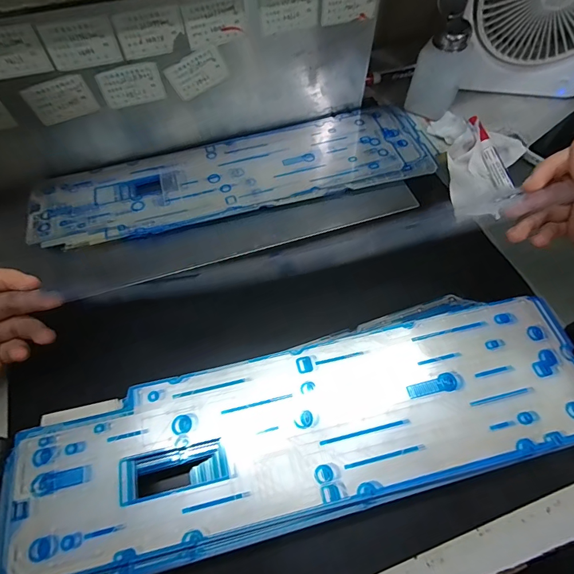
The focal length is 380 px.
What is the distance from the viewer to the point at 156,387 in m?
0.29

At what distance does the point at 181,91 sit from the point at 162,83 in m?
0.02

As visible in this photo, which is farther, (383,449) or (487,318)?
(487,318)

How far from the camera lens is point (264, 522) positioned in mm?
249

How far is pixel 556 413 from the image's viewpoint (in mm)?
275

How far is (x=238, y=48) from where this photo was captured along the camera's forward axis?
0.39m

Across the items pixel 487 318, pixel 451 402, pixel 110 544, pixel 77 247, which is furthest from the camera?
pixel 77 247

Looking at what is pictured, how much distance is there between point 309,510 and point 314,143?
38.7 centimetres

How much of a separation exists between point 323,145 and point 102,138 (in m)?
0.26

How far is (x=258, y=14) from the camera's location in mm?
364

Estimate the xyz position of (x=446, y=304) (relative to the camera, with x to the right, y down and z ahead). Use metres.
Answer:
(0.151, 0.017, 0.358)

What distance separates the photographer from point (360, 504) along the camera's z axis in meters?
0.25

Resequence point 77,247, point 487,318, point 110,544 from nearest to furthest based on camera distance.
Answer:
point 110,544
point 487,318
point 77,247

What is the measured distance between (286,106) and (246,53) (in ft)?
0.29

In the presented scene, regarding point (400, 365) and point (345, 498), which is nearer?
point (345, 498)

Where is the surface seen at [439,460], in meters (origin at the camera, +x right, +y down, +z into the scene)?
(0.105, 0.120, 0.261)

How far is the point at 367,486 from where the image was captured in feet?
0.83

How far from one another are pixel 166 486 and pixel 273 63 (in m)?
0.42

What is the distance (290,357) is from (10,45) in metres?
0.36

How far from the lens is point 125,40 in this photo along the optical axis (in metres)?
0.35

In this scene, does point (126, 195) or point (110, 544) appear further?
point (126, 195)

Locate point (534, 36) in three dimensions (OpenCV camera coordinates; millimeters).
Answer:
(310, -313, 472)

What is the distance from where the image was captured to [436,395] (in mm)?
283
